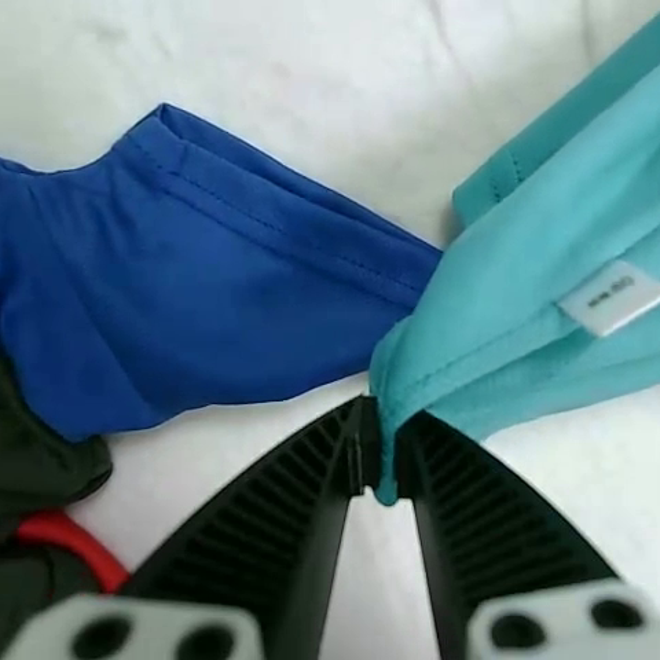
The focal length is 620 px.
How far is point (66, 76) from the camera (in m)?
0.188
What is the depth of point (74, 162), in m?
0.194
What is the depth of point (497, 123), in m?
0.172
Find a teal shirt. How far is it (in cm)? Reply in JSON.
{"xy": [637, 235], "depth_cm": 13.0}
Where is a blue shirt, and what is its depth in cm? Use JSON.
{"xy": [154, 274], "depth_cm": 18.4}
